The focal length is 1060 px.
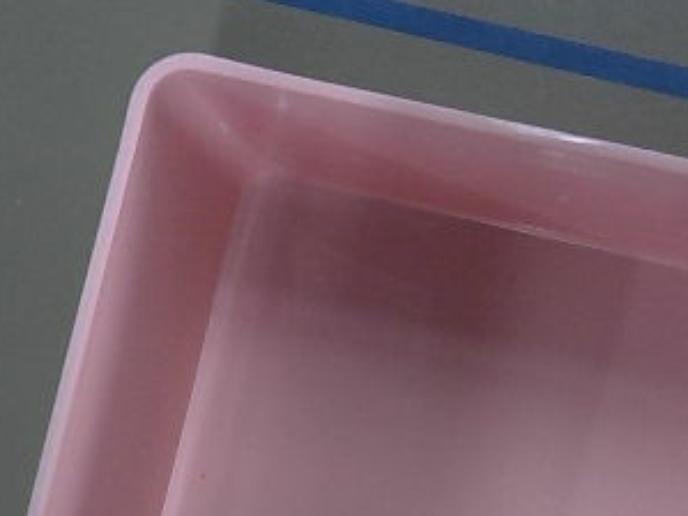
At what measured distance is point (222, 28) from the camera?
38.0 centimetres

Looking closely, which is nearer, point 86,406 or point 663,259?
point 86,406

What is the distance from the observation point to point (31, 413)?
37.3 cm

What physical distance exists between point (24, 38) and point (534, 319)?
0.680ft

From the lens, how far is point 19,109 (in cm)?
38.4

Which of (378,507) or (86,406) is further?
(378,507)

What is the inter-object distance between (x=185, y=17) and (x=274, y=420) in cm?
14.6

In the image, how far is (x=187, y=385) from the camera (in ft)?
1.173

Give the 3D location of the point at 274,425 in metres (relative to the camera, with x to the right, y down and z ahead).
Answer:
(-0.024, 0.057, 0.361)

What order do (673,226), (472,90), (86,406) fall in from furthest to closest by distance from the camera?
1. (472,90)
2. (673,226)
3. (86,406)

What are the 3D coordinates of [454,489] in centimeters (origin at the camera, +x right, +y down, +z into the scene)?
(3.7, 7.8, 35.4)

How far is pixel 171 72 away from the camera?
271mm

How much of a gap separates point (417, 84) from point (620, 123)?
70 mm

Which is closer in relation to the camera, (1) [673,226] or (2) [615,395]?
(1) [673,226]

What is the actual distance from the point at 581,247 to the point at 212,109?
5.34 inches

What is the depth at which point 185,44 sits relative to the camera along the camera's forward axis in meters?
0.381

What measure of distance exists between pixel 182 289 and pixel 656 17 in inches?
7.21

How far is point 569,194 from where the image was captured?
30.5 centimetres

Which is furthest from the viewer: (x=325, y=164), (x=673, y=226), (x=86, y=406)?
(x=325, y=164)

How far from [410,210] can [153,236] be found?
0.103 m

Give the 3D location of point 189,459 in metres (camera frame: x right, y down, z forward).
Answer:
(-0.053, 0.069, 0.362)

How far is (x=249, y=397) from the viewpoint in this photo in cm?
36.2

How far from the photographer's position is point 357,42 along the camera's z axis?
37.5cm
